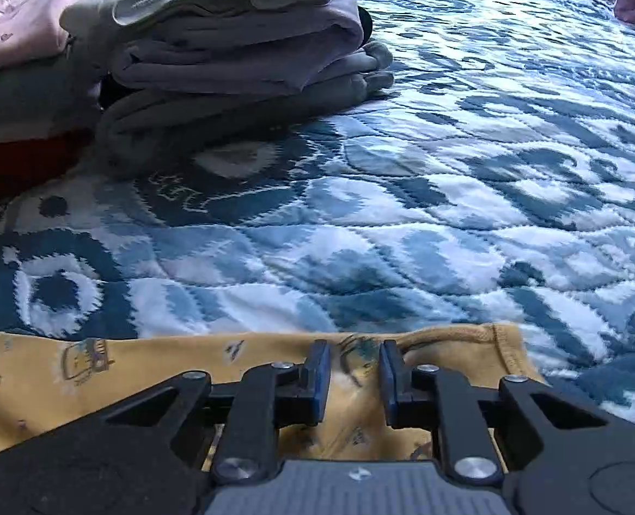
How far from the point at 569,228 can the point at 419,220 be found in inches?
3.49

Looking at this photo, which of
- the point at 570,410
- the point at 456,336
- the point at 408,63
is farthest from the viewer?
the point at 408,63

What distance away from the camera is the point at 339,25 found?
24.5 centimetres

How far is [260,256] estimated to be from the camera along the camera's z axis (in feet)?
0.673

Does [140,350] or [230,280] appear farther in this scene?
[230,280]

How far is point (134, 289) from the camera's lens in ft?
0.650

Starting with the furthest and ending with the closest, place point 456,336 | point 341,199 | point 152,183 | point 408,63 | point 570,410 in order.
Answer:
1. point 408,63
2. point 152,183
3. point 341,199
4. point 456,336
5. point 570,410

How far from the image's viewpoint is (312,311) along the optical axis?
17.8cm

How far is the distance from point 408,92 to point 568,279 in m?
0.219

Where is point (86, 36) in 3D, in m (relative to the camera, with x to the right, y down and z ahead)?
(-0.176, -0.161, 0.232)

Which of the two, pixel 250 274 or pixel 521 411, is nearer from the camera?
pixel 521 411

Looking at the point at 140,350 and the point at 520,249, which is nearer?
the point at 140,350

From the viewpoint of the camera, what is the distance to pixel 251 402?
8.0 centimetres

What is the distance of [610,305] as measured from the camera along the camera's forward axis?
0.160 metres

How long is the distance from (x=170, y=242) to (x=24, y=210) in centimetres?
17.7

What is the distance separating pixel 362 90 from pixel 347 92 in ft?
0.057

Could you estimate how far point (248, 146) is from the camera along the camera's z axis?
28.3cm

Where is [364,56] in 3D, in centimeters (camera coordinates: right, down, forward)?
(3.6, -16.6, 30.4)

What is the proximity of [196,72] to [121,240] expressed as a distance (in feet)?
0.405

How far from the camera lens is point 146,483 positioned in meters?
0.051

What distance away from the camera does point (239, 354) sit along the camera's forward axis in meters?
0.159

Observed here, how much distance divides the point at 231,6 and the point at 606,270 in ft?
0.950

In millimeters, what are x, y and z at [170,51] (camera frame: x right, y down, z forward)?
(-108, -145, 248)
